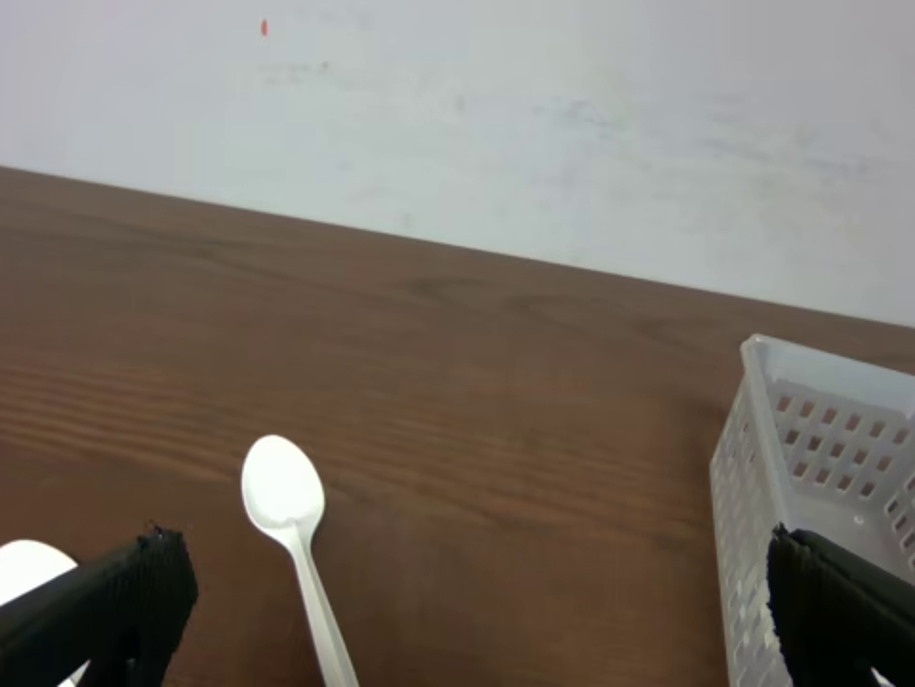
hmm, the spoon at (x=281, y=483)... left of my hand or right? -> left
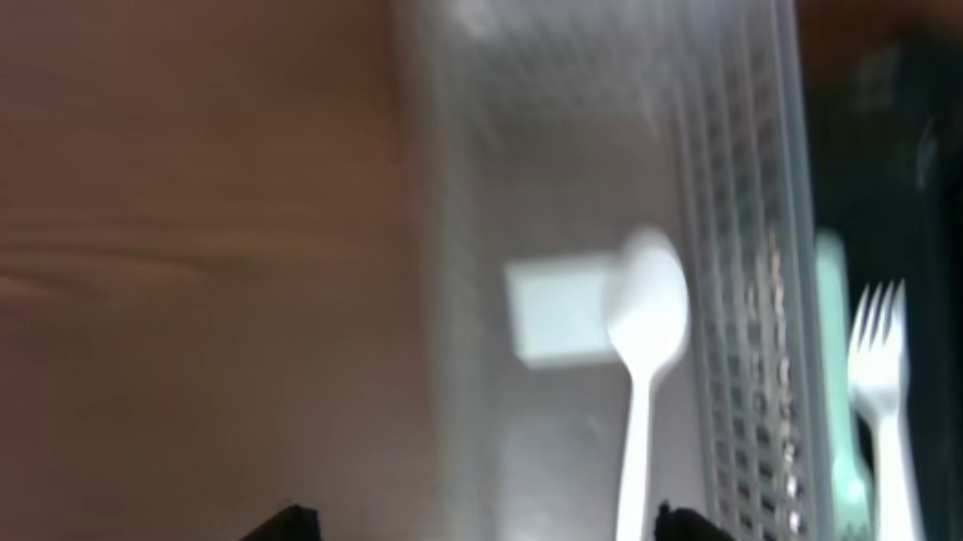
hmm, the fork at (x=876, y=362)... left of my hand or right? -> right
